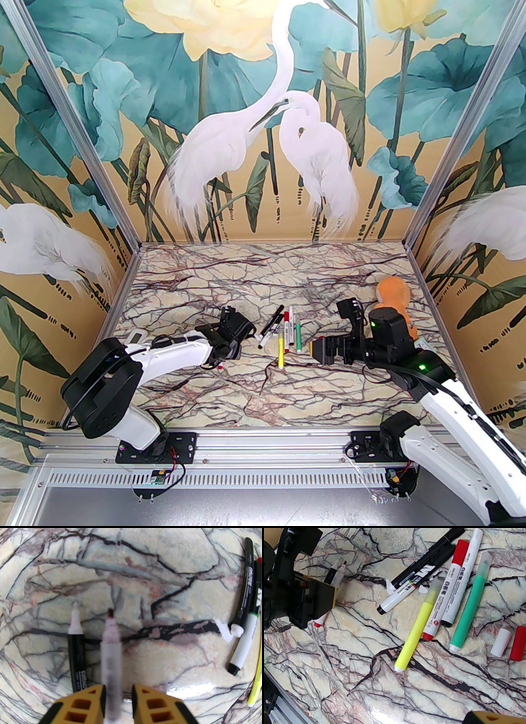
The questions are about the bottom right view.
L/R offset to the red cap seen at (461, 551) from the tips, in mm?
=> The side offset from the fingertips to the red cap seen at (461, 551) works out to 122 millimetres to the right.
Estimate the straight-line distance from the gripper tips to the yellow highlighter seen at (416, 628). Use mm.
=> The straight-line distance between the gripper tips and the yellow highlighter seen at (416, 628) is 210 millimetres.
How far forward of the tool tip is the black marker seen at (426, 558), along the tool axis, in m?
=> Ignoring sideways offset, the black marker seen at (426, 558) is ahead of the fingertips along the approach axis by 0.25 metres.
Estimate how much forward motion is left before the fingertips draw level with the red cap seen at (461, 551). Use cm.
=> Along the gripper's pointing direction, the red cap seen at (461, 551) lies ahead of the fingertips by 23 centimetres.
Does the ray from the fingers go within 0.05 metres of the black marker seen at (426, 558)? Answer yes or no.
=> No.
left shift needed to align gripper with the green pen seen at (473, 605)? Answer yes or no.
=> No.
